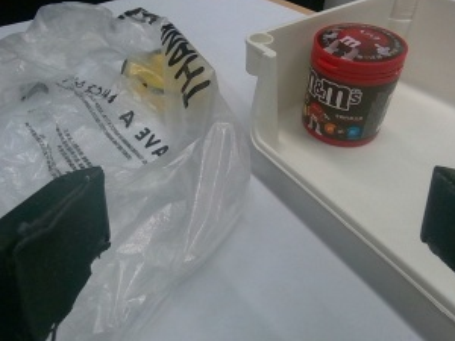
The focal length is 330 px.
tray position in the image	(407, 159)
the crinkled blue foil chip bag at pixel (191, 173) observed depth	not in frame
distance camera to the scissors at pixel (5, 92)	not in the image
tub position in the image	(351, 84)
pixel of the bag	(67, 122)
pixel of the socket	not found
